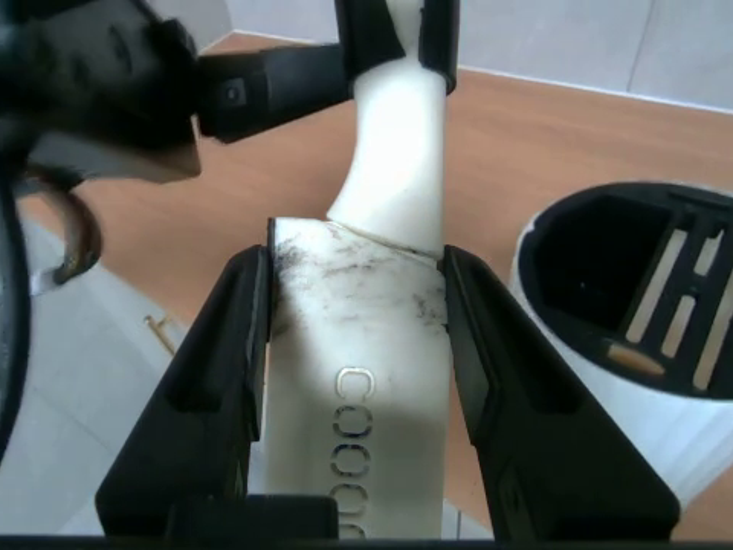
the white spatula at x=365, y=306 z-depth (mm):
130
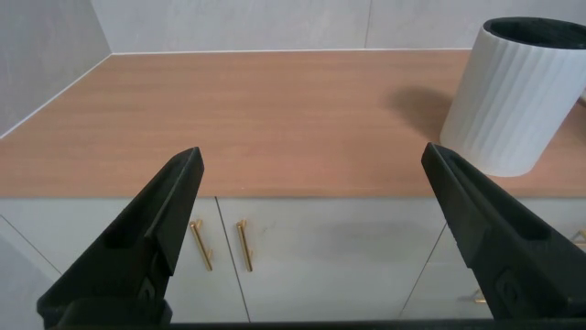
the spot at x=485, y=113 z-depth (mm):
426
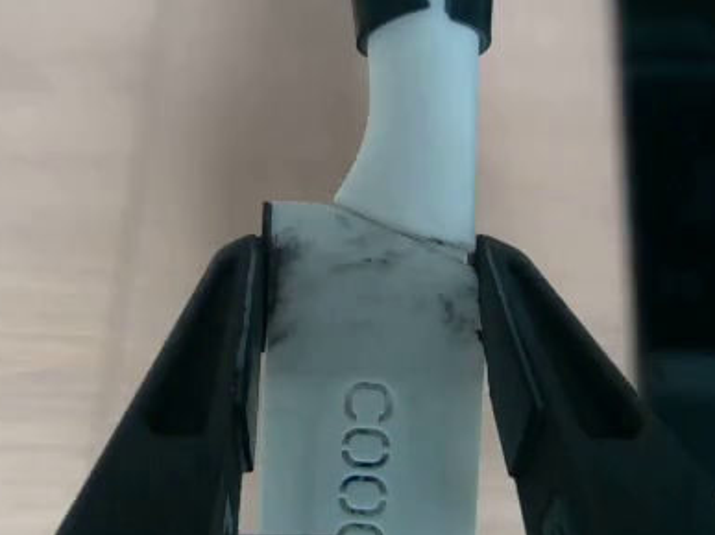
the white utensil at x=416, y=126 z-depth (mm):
136
